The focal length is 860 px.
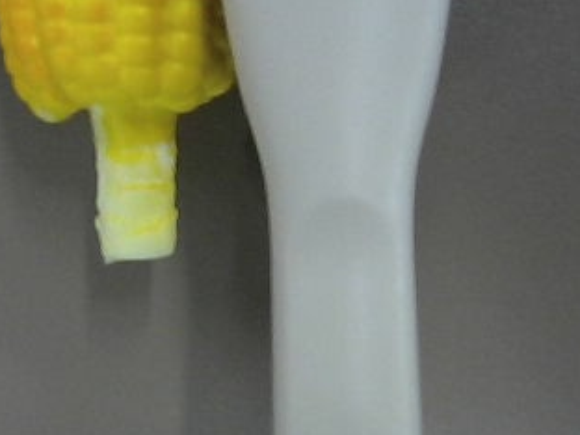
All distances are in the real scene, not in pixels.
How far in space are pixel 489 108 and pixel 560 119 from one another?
16 millimetres

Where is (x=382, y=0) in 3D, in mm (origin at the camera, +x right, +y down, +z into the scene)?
(14, -32, 129)

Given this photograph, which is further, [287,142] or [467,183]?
[467,183]

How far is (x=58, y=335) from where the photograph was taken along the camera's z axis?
0.21m

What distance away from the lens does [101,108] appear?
0.557ft

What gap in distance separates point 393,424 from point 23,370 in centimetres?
11.7

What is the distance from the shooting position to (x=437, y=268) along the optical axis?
0.670ft

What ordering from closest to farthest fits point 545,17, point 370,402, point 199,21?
point 370,402 → point 199,21 → point 545,17

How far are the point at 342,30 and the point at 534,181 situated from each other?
3.48 inches

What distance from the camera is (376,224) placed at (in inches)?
5.11

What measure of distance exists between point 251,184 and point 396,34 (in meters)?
0.08

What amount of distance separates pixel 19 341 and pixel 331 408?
111mm

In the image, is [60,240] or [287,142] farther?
[60,240]

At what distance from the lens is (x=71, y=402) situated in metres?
0.21

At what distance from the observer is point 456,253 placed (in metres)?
0.20

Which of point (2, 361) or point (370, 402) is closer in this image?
point (370, 402)

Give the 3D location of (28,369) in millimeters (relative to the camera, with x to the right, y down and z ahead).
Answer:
(-65, 38, 212)

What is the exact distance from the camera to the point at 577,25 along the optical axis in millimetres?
193

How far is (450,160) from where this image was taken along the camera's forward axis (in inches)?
7.85

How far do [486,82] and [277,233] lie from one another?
85 mm

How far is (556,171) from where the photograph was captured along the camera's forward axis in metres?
0.20

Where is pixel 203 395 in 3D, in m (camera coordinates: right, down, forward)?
(-0.021, 0.044, 0.211)

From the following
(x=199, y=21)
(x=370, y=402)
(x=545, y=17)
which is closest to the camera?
(x=370, y=402)
